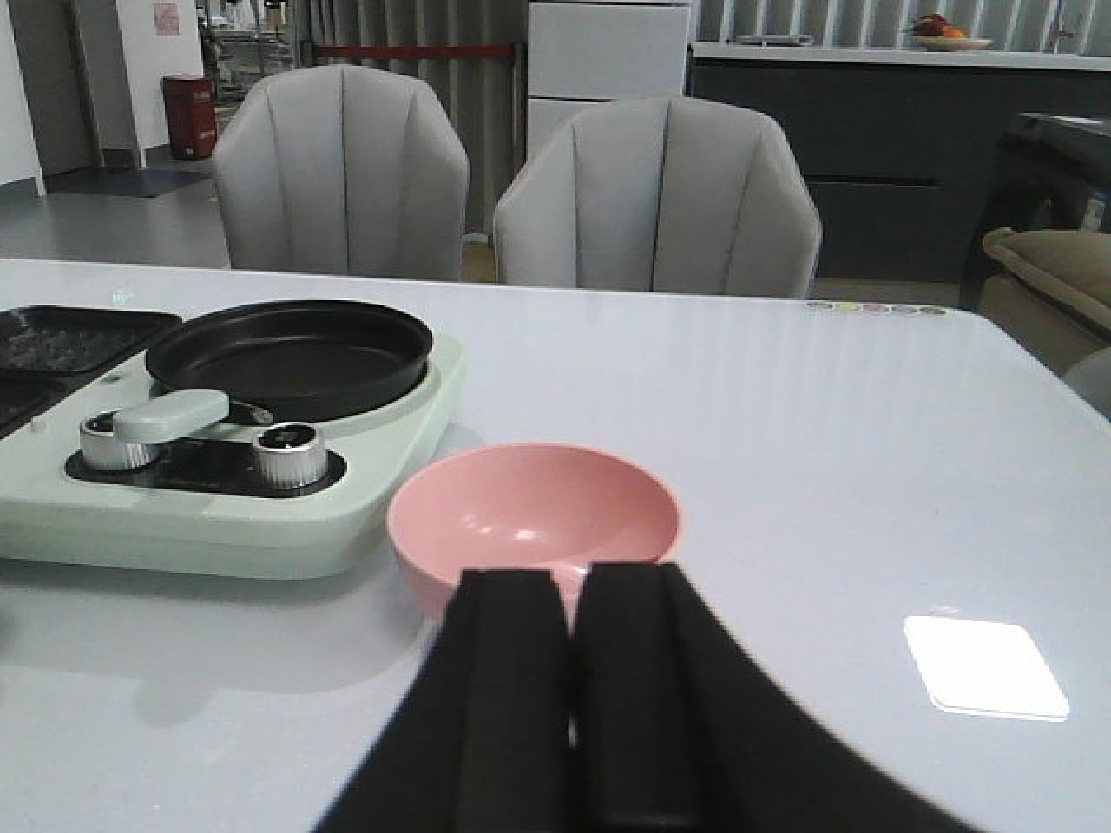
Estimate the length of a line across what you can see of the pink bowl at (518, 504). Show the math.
Actual size ≈ 12.8 cm
Edge pixels: (391, 536), (681, 521)
Size in the image = √((681 - 391)² + (536 - 521)²) = 290 px
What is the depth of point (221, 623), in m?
0.40
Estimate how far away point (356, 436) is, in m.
0.45
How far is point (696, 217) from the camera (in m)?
1.32
